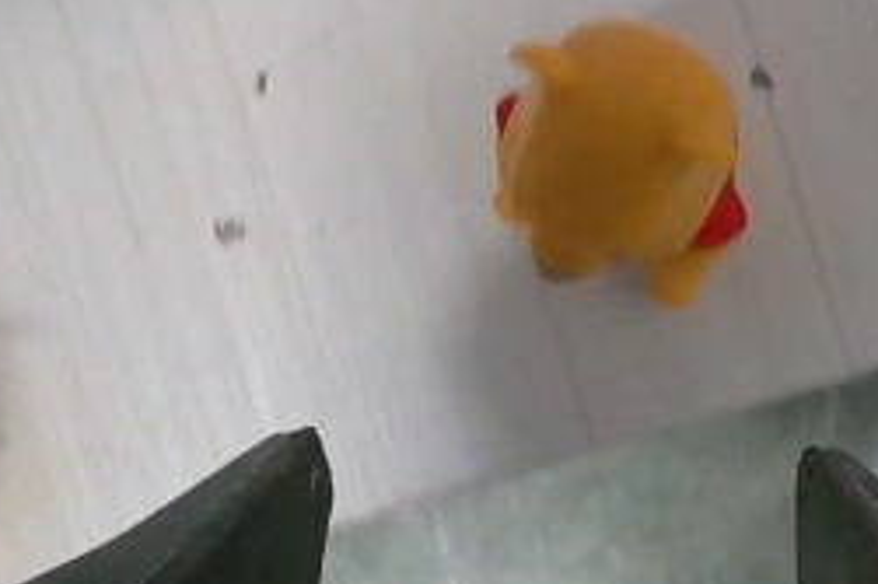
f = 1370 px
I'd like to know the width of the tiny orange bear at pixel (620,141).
0.024 metres.
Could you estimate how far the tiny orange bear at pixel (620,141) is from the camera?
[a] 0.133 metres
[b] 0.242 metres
[a] 0.133 metres
